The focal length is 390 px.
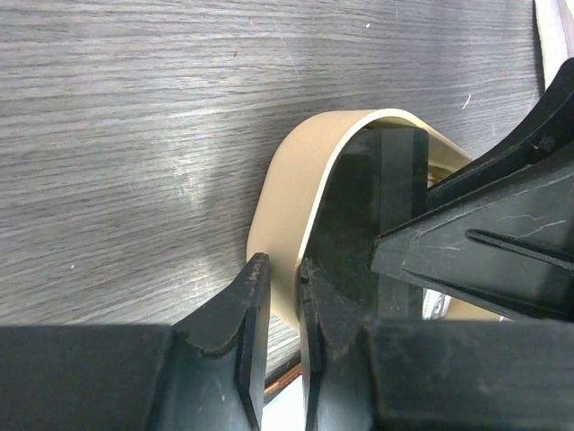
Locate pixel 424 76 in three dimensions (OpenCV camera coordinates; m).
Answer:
(0.079, -0.079, 0.221)

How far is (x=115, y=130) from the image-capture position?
0.132 meters

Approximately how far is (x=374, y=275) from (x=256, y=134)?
0.079 meters

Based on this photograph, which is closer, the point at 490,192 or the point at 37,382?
the point at 37,382

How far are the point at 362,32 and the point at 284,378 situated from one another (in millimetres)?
176

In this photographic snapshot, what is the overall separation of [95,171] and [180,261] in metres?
0.047

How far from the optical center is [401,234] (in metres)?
0.137

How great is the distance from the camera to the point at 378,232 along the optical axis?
16.4 cm

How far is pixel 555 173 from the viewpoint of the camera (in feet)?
0.398

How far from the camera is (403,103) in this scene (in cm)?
21.4

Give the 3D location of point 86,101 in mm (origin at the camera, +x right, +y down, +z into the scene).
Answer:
(-65, -37, 125)

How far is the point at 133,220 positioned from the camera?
5.57 inches

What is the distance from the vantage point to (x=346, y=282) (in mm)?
171

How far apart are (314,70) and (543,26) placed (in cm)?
21.6

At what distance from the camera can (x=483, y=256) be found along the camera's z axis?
0.136 m

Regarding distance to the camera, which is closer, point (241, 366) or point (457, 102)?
point (241, 366)

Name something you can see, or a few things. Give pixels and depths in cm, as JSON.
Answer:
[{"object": "tray", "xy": [294, 180], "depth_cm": 14.3}]

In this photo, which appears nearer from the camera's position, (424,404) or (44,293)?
(424,404)
